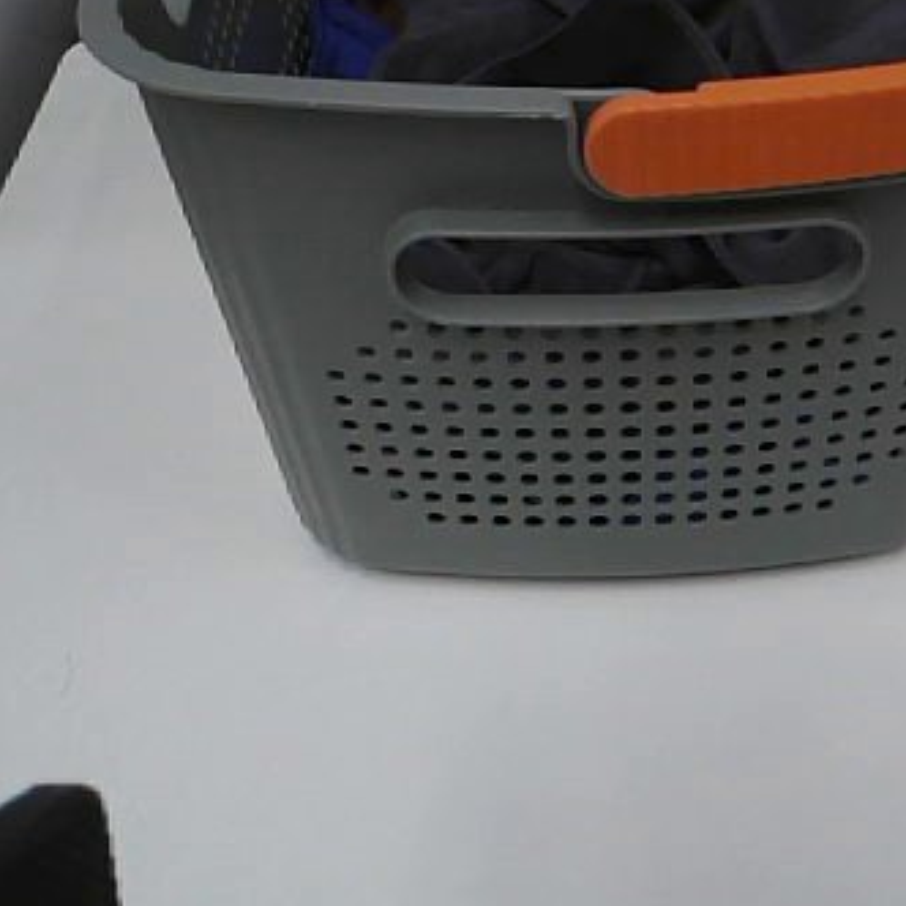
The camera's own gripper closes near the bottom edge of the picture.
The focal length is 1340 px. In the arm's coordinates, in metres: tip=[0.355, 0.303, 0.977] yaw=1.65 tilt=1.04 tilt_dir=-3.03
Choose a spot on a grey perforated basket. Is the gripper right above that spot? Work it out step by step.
Grey perforated basket: pixel (773, 424)
Where the gripper would land: below the picture
Error right in the picture ≈ 0.034 m
Error up in the picture ≈ 0.218 m
Picture right, in the arm's axes = (cos(yaw), sin(yaw)) = (cos(1.65), sin(1.65)) = (-0.079, 0.997)
Picture up, in the arm's axes = (-sin(yaw), cos(yaw)) = (-0.997, -0.079)
Move = error right · picture right + error up · picture up = 0.034 · (-0.079, 0.997) + 0.218 · (-0.997, -0.079) = (-0.220, 0.017) m
Goal = tip + move = (0.355, 0.303) + (-0.220, 0.017) = (0.135, 0.320) m
Length of the move = √((-0.220)² + 0.017²) = 0.221 m
Lined up (within 0.02 m)? 0.221 ≥ 0.02, so no
